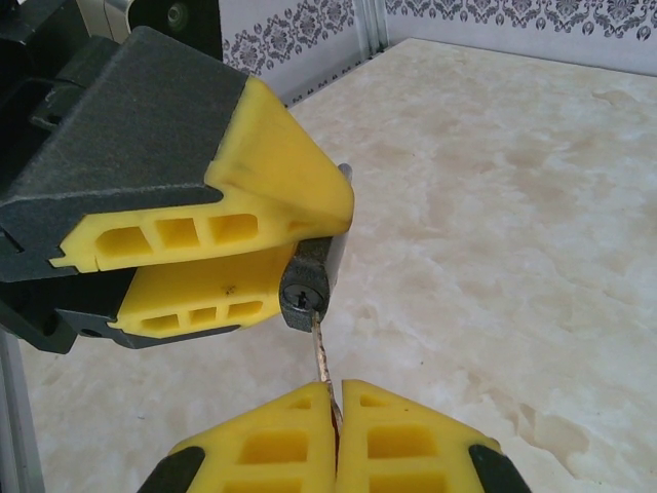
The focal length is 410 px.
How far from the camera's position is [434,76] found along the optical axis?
22.83 inches

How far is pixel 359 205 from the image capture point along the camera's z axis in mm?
423

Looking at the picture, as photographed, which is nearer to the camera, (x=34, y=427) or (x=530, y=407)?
(x=530, y=407)

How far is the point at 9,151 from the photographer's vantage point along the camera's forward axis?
8.6cm

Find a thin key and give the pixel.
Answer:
[321, 351]

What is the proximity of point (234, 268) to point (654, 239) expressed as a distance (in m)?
0.341

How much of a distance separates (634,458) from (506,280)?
13.6 cm

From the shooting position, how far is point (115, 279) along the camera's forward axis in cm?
11.6

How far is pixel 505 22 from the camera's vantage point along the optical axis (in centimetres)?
55.6

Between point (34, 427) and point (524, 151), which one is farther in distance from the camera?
point (524, 151)

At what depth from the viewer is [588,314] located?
0.930ft

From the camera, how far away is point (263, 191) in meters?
0.082

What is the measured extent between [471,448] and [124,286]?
0.323 feet

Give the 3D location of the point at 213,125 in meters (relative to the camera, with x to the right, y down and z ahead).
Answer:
(-0.024, -0.026, 0.084)

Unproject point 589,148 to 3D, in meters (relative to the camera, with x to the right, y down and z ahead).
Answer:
(0.261, -0.103, 0.400)

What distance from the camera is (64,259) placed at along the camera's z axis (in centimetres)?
8.3

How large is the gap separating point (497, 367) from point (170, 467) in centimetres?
26.0

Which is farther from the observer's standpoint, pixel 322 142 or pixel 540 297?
pixel 322 142
